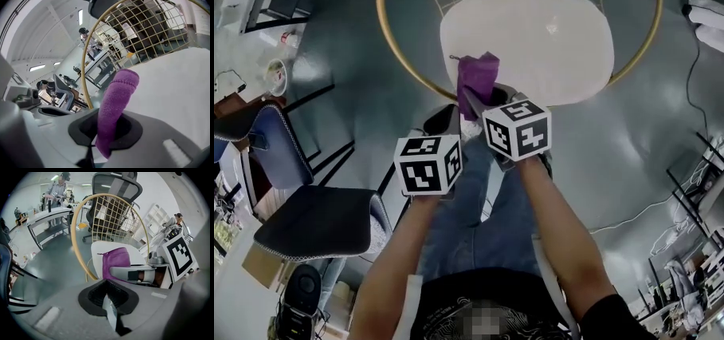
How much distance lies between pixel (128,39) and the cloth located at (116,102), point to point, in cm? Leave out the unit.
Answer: 59.1
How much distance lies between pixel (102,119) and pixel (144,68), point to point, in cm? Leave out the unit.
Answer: 20.5
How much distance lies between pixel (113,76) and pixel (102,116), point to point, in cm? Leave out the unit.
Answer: 120.5
